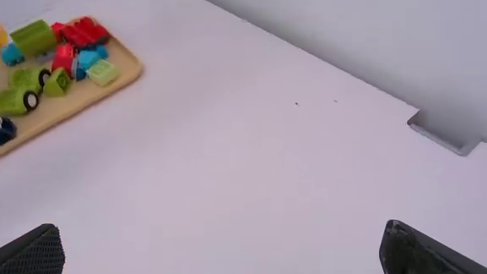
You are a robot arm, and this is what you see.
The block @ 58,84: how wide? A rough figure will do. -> 3 centimetres.
